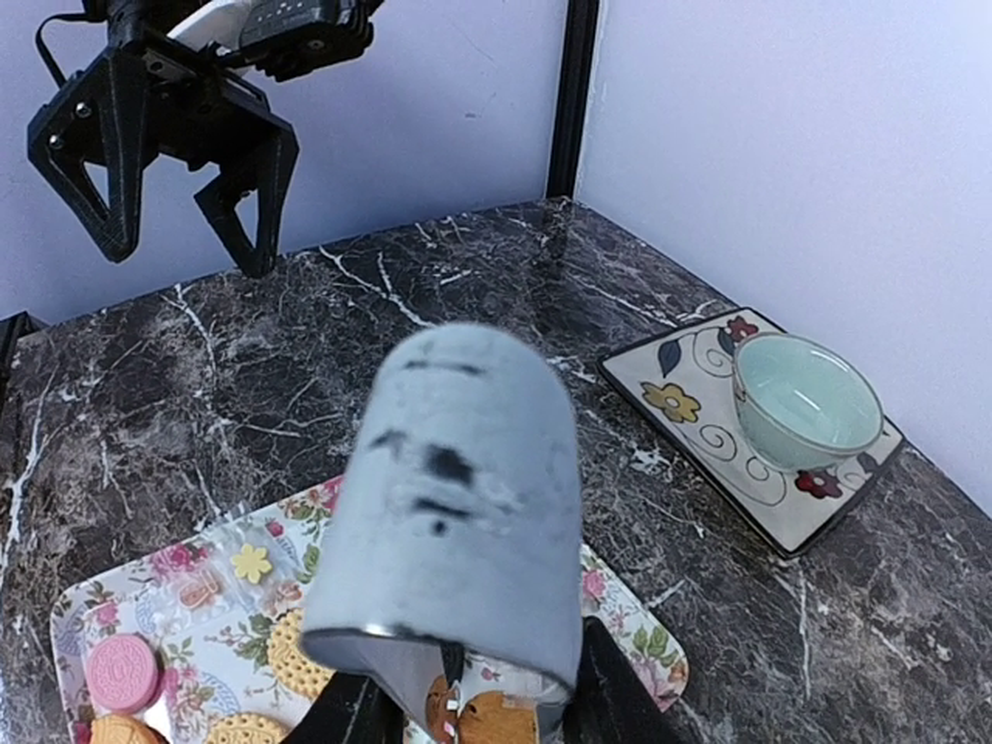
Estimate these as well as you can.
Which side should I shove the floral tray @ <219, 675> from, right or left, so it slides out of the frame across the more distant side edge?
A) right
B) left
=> B) left
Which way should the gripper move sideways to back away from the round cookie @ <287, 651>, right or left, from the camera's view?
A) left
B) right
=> B) right
